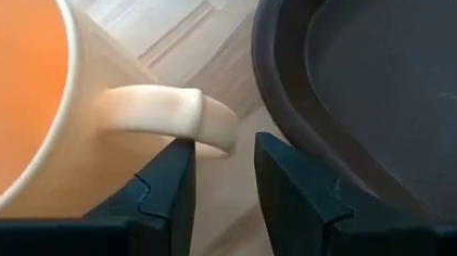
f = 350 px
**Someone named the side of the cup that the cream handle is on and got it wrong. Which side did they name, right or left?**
Left

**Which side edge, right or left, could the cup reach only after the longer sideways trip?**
Right

